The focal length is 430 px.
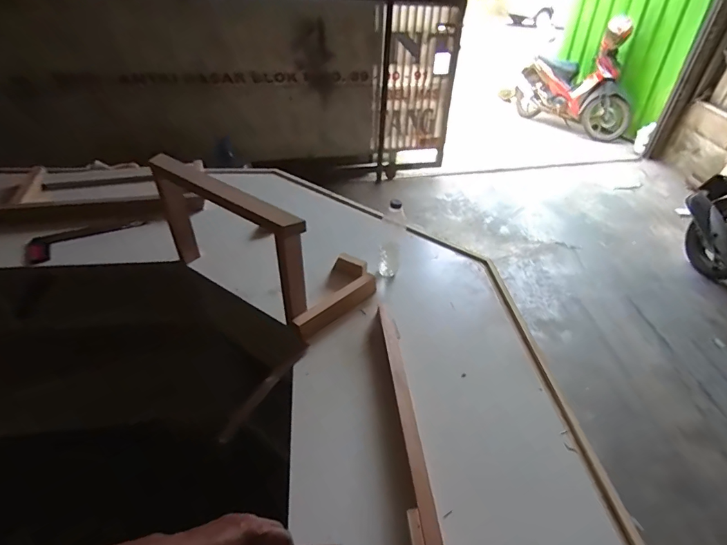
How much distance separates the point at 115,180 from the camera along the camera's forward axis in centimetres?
161.8

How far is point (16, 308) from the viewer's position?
1.420 meters

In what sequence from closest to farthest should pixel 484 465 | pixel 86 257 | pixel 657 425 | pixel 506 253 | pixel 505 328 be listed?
1. pixel 484 465
2. pixel 505 328
3. pixel 86 257
4. pixel 657 425
5. pixel 506 253

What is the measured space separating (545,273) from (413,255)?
1.647m

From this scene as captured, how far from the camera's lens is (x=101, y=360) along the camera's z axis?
1.590 m

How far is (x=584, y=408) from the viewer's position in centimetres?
190.2

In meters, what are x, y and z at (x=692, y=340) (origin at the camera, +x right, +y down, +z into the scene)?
(1.774, 0.365, 2.118)

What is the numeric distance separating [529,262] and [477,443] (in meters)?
2.043

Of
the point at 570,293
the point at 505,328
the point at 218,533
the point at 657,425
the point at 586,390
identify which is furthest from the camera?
the point at 570,293

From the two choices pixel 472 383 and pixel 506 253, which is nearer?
pixel 472 383

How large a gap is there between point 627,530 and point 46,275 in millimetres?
1546

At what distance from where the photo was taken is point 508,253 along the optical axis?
2770 mm

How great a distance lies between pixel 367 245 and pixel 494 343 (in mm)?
683

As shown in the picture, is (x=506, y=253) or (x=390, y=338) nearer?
(x=390, y=338)

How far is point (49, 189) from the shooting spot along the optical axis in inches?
62.55

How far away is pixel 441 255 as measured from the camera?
1.295 m

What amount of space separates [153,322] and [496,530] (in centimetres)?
131.2

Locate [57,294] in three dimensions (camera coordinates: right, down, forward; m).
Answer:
(-0.920, 0.074, 1.382)

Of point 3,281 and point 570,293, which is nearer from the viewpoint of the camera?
point 3,281

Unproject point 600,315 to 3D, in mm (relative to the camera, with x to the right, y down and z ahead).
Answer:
(1343, 244, 2273)

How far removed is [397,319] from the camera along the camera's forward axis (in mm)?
1111

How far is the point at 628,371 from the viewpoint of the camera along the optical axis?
1.994m

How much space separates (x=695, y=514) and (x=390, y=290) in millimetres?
1520
